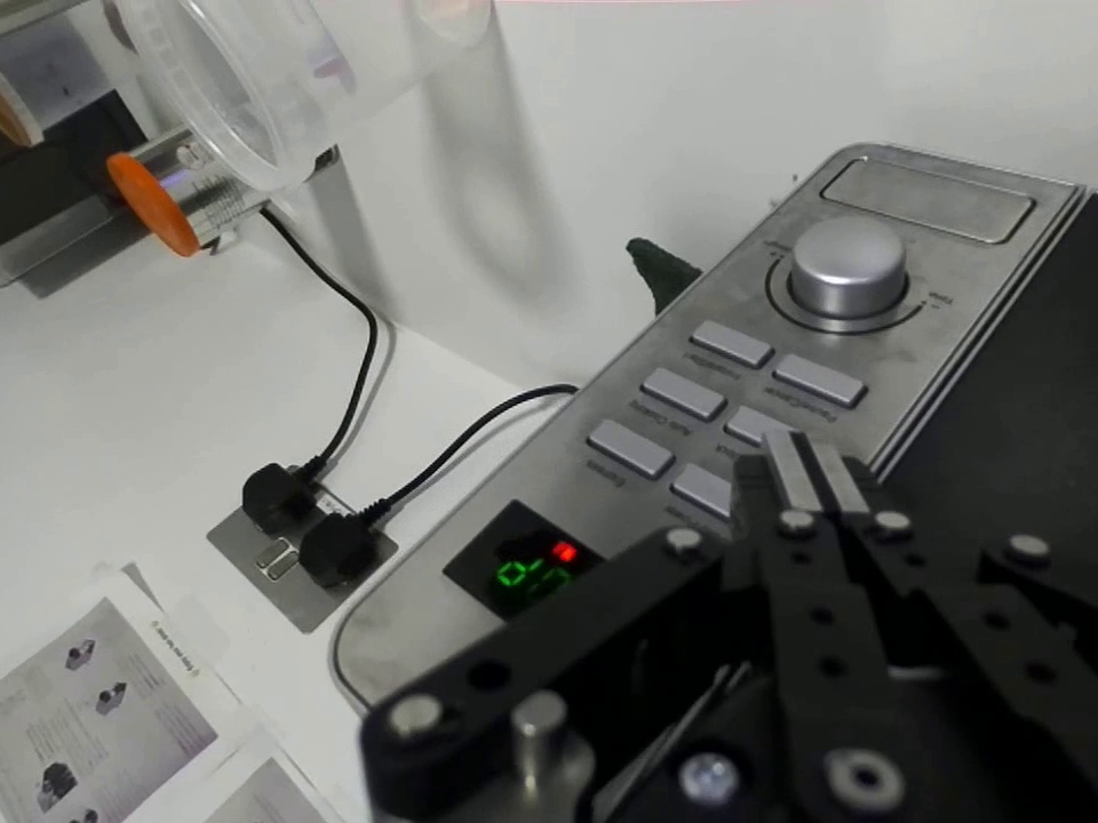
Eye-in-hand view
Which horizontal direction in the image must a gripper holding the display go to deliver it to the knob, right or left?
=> right
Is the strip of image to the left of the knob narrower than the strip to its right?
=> no
